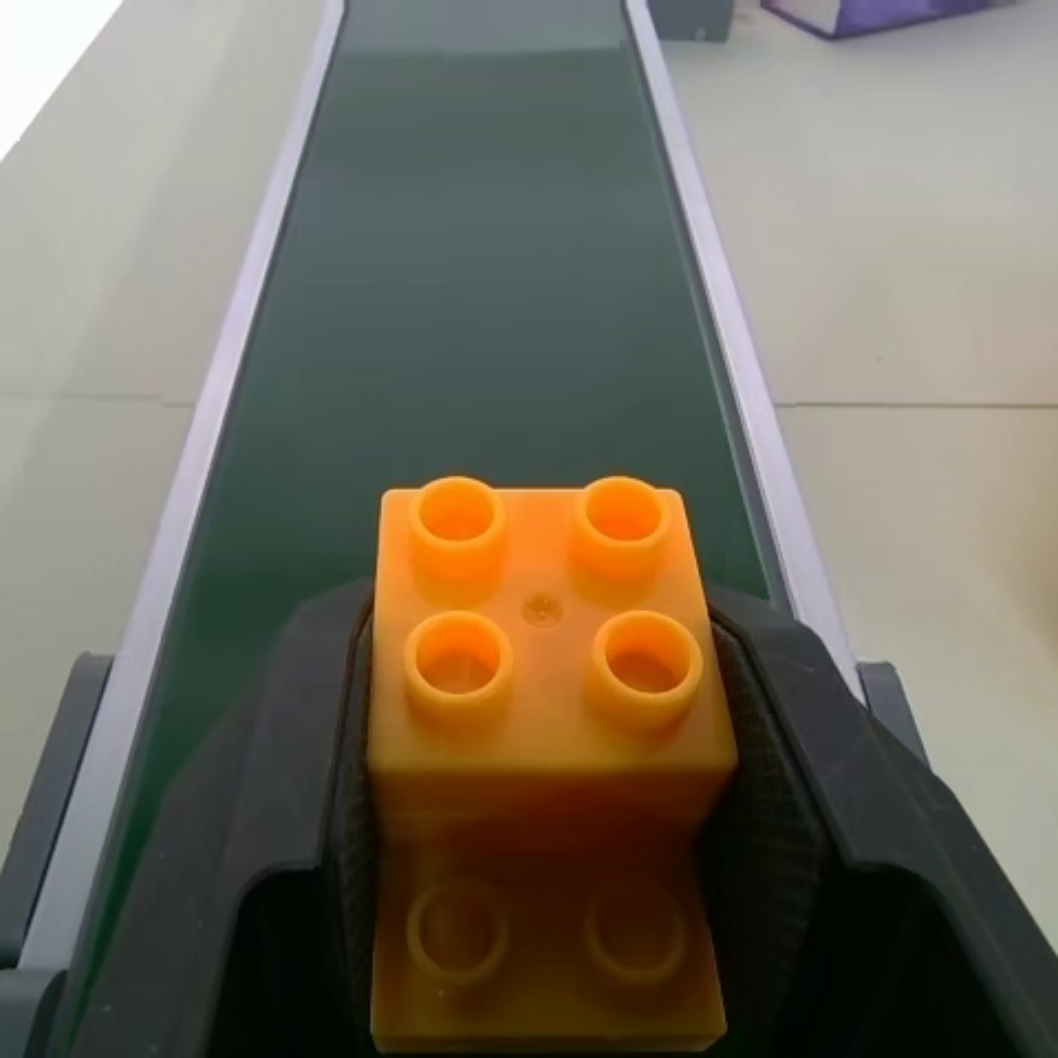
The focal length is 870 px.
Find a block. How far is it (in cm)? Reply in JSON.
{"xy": [543, 750], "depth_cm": 7.1}
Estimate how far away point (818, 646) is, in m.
0.075
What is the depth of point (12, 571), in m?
0.215
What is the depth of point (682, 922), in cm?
7.5
